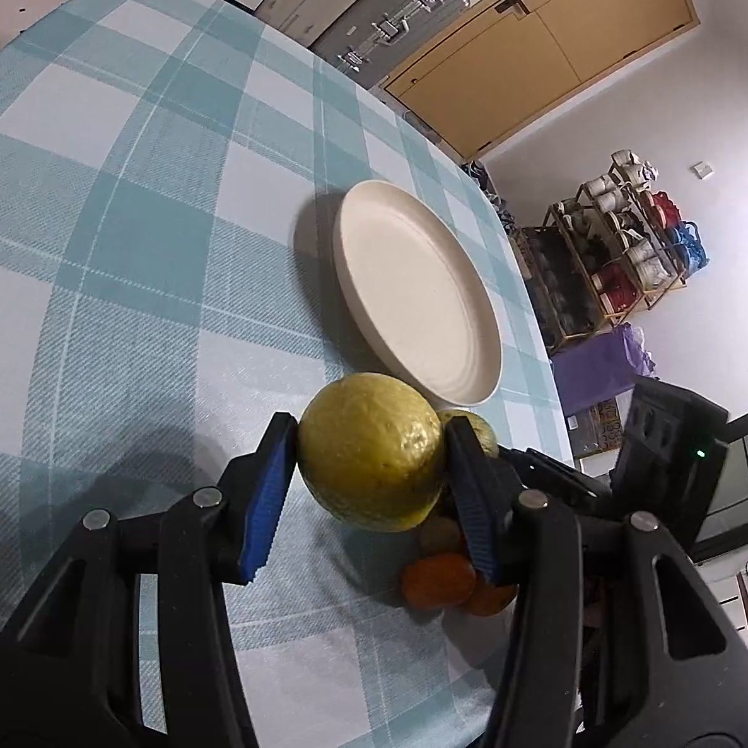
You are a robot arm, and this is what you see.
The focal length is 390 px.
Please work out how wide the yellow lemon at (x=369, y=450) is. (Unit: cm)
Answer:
I'd say 4.2 cm.
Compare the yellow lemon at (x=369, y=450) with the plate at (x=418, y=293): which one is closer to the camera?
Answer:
The yellow lemon, it seems.
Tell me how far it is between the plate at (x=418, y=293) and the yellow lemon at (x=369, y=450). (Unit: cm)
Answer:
22.7 cm
